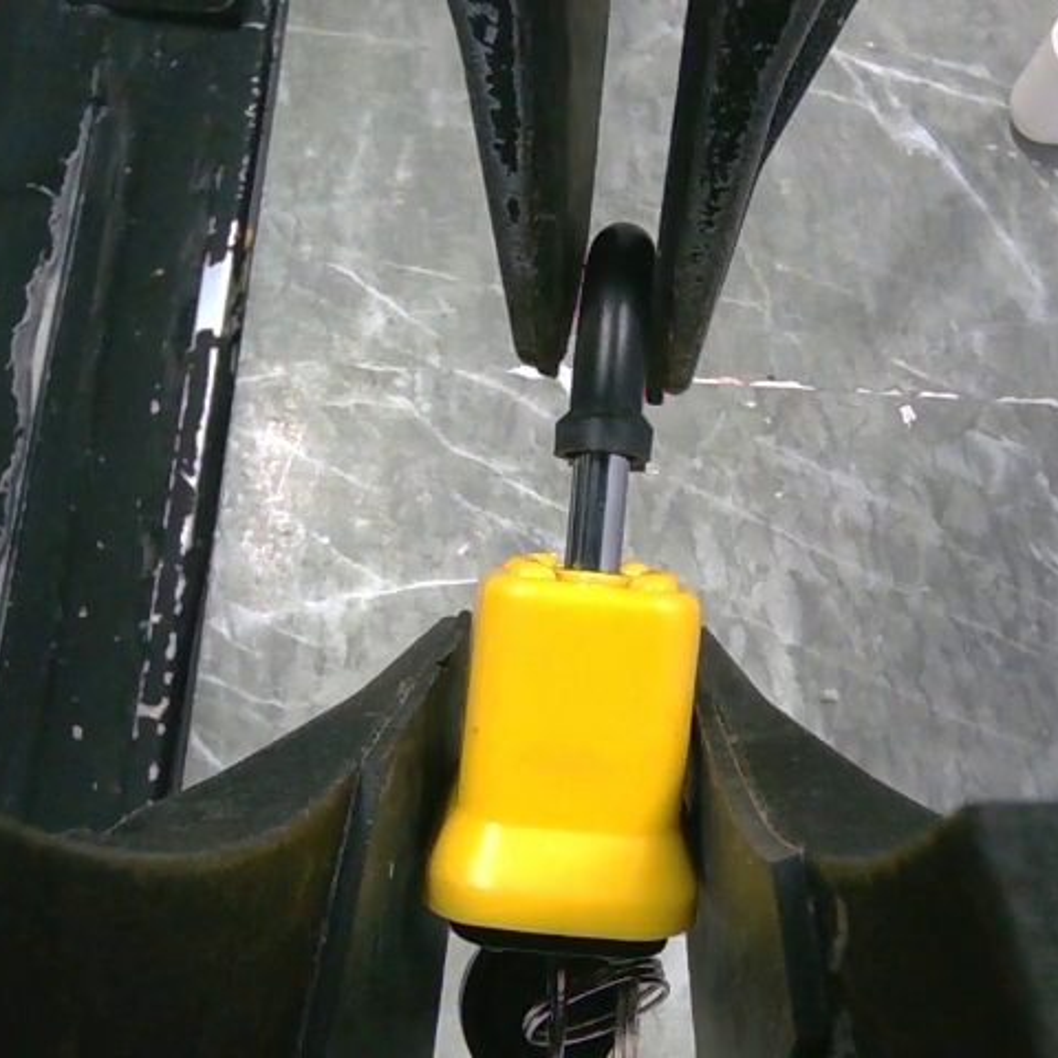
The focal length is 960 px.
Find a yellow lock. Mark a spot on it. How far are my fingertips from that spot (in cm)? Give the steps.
Where the fingertips would meet: pixel (570, 645), depth ≈ 14.9 cm
Yellow lock: pixel (560, 854), depth ≈ 9.2 cm
Forward = object depth - fingertip depth = 9.2 - 14.9 = -5.7 cm
Right of the fingertips ≈ 0.1 cm
Down from the fingertips ≈ 1.3 cm
Straight-line distance = √(forward² + right² + down²) = √((-5.7)² + 0.1² + 1.3²) = 5.8 cm
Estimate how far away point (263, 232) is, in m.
0.371
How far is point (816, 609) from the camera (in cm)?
35.0
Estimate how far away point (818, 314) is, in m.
0.375
